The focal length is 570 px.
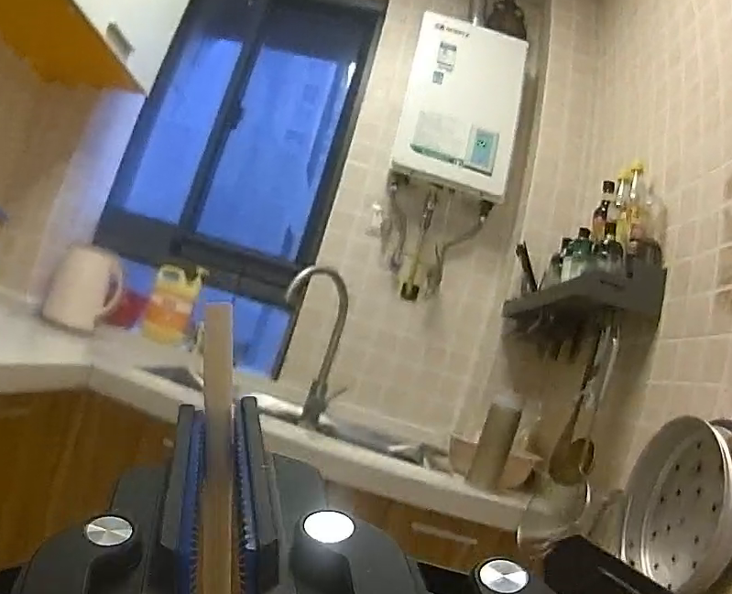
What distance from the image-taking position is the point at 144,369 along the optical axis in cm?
117.0

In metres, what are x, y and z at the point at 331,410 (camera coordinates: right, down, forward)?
(-0.091, 0.317, 1.565)

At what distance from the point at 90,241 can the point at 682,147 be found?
1641 millimetres

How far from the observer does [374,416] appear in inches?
61.67

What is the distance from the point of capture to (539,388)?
1.414 metres

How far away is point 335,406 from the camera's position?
1.575 metres

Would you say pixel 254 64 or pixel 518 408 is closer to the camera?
pixel 518 408

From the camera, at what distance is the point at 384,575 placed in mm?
76

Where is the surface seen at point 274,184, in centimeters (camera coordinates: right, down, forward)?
(-28.1, -35.4, 173.2)

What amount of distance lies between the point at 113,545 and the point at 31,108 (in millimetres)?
1669

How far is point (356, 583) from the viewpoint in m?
0.073

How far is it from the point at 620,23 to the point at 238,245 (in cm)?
137.7

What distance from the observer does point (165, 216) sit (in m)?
1.710

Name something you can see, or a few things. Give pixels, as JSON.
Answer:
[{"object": "chopstick", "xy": [216, 554]}]

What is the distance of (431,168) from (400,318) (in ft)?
1.413

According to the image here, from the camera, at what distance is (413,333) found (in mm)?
1622

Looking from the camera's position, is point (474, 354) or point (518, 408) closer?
point (518, 408)

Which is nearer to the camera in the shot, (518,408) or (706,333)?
(706,333)
